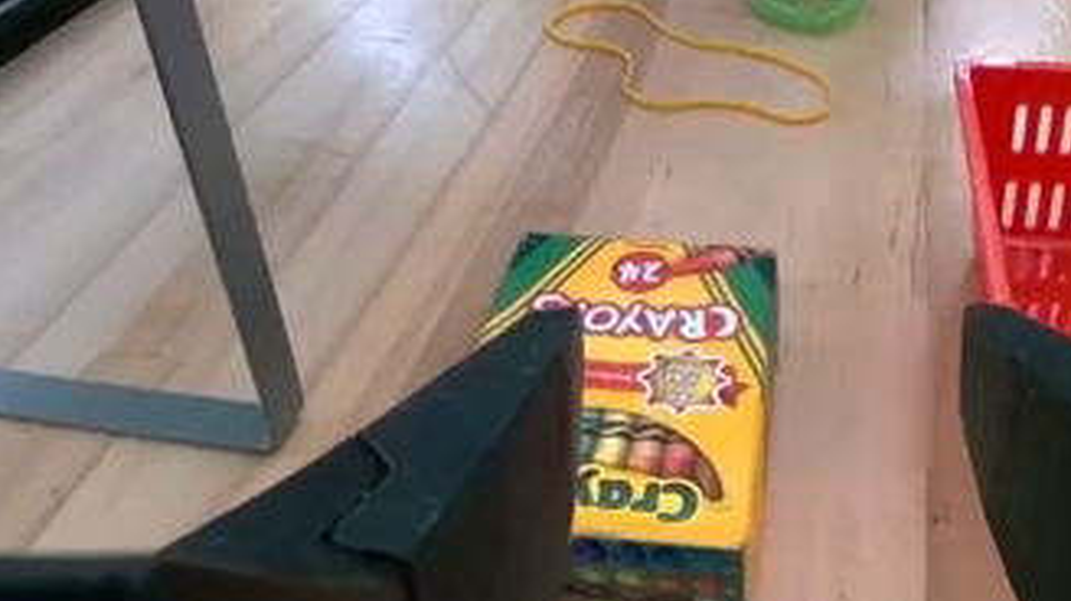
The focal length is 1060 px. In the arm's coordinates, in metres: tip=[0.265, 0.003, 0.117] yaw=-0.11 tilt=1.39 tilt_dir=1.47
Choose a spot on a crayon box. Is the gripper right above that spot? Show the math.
Crayon box: at (657, 409)
Spot straight below the gripper: below the picture
Error right in the picture ~ -0.020 m
Error up in the picture ~ 0.098 m
Picture right, in the arm's axes = (cos(yaw), sin(yaw)) = (cos(-0.11), sin(-0.11)) = (0.994, -0.110)
Picture up, in the arm's axes = (-sin(yaw), cos(yaw)) = (0.110, 0.994)
Move = error right * picture right + error up * picture up = -0.020 * (0.994, -0.110) + 0.098 * (0.110, 0.994) = (-0.009, 0.100) m
New position = tip + move = (0.265, 0.003) + (-0.009, 0.100) = (0.256, 0.103) m
Length of the move = sqrt((-0.009)**2 + 0.100**2) = 0.100 m
Lined up (within 0.02 m)? 0.100 >= 0.02, so no
